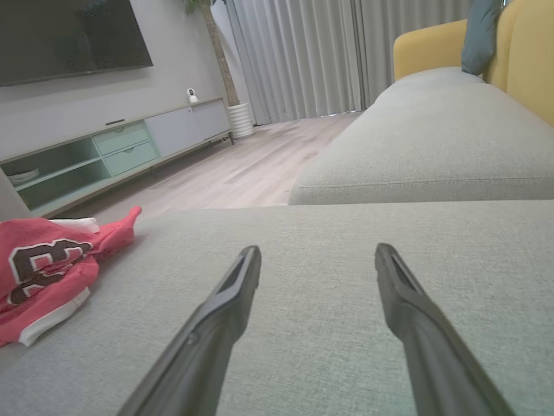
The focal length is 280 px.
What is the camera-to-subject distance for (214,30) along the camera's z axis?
10.596ft

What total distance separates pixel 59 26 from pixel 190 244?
8.465 ft

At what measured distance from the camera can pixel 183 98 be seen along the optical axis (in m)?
3.16

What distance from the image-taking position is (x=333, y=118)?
3.38 metres

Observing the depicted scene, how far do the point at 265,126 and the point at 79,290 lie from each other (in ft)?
12.94

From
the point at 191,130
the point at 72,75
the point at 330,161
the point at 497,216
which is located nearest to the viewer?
the point at 497,216

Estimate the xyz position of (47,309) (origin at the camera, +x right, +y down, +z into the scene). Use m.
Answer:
(-0.213, 0.095, 0.279)

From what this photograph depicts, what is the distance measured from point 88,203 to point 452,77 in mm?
2687

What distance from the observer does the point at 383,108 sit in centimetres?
102.6

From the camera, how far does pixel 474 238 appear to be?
8.75 inches

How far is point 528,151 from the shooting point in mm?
425

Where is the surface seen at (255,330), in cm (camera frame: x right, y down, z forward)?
(-1.5, 8.7, 19.9)

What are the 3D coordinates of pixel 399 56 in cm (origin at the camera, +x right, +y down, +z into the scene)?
(103.7, -128.5, 238.2)

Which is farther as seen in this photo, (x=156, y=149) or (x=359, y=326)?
(x=156, y=149)

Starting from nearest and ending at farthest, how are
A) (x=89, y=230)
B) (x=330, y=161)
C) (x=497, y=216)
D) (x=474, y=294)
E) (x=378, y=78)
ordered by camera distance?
(x=474, y=294), (x=497, y=216), (x=89, y=230), (x=330, y=161), (x=378, y=78)

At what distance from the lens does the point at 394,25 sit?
3.01m

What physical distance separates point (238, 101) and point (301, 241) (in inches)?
140.09

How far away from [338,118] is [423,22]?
127.2 cm

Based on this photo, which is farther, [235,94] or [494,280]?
[235,94]

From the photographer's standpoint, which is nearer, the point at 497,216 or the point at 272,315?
the point at 272,315

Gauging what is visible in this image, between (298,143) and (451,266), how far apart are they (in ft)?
8.09

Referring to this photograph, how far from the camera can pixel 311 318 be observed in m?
0.19

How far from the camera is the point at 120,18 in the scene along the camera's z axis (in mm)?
2533
